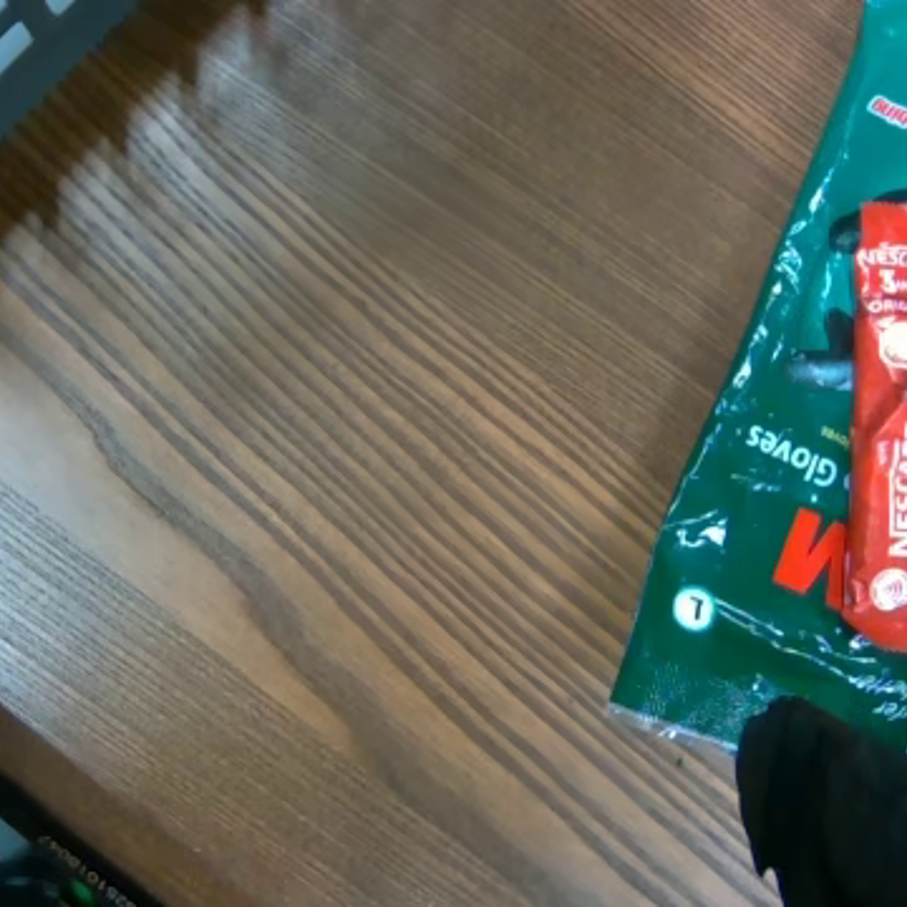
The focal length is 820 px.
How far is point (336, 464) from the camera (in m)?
0.300
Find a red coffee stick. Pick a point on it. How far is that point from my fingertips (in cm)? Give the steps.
Where the fingertips would meet: pixel (360, 744), depth ~ 9.5 cm
Red coffee stick: pixel (905, 228), depth ~ 28.5 cm
Forward = object depth - fingertip depth = 28.5 - 9.5 = 19.0 cm
Right of the fingertips ~ 19.0 cm
Down from the fingertips ~ -11.4 cm
Distance = sqrt(forward**2 + right**2 + down**2) = sqrt(19.0**2 + 19.0**2 + (-11.4)**2) = 29.2 cm
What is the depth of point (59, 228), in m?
0.304
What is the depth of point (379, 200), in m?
0.305
